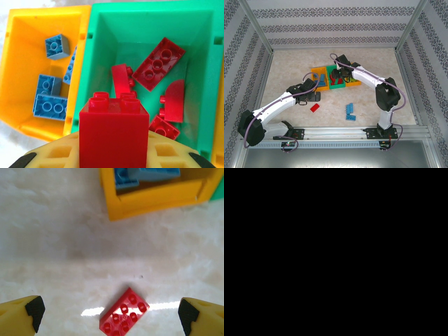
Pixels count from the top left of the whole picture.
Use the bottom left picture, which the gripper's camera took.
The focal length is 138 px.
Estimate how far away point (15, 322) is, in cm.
6.8
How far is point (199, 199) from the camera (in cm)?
15.6
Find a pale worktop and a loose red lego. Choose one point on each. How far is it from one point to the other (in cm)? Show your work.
Pale worktop: pixel (52, 245), depth ≈ 18.4 cm
Loose red lego: pixel (124, 317), depth ≈ 17.3 cm
Gap across the image ≈ 13.2 cm
Depth gap = 18.4 - 17.3 = 1.1 cm
Distance = sqrt(gap across the image^2 + depth gap^2) = sqrt(13.2^2 + 1.1^2) = 13.2 cm
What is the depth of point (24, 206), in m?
0.180
